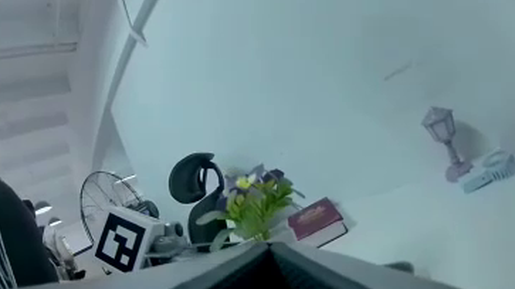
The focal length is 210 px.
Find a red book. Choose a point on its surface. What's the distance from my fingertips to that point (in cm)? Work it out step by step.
Where the fingertips would meet: pixel (261, 230), depth ≈ 10.7 cm
Red book: pixel (317, 224), depth ≈ 54.7 cm
Ahead = object depth - fingertip depth = 54.7 - 10.7 = 44.0 cm
Right of the fingertips ≈ 12.0 cm
Down from the fingertips ≈ 20.5 cm
Distance = √(ahead² + right² + down²) = √(44.0² + 12.0² + 20.5²) = 50.0 cm
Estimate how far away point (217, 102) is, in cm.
90.4
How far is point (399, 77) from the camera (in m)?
0.521
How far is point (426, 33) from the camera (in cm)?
45.7
